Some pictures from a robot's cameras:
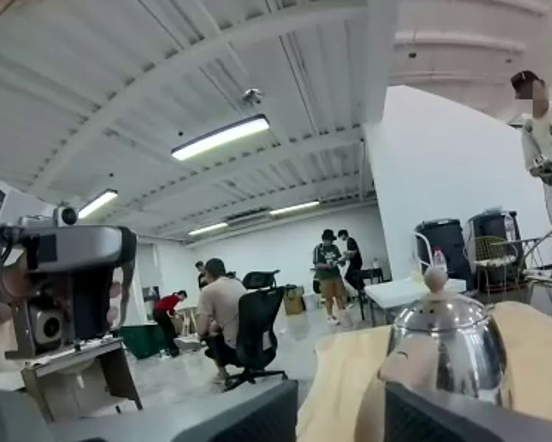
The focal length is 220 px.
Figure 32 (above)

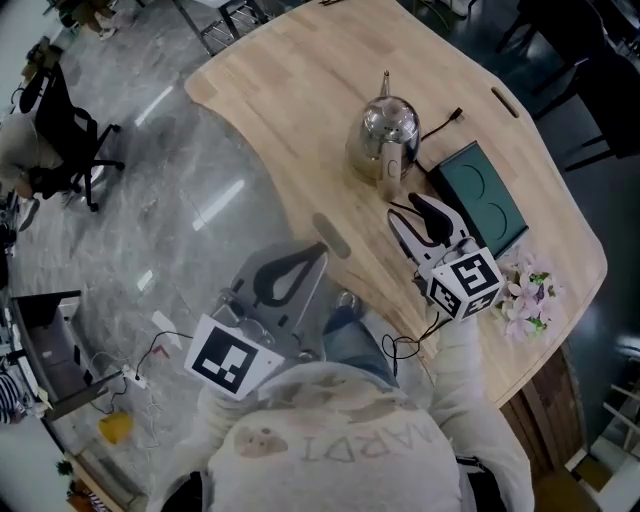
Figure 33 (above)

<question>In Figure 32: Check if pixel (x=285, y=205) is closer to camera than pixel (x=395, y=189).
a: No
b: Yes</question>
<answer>a</answer>
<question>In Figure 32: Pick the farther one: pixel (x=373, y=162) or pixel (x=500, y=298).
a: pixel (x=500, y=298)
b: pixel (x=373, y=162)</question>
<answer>b</answer>
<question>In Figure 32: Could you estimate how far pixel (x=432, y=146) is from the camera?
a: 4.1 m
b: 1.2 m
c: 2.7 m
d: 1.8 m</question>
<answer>c</answer>
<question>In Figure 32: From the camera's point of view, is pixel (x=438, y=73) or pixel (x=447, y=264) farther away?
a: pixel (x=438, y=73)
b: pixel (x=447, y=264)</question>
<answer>a</answer>
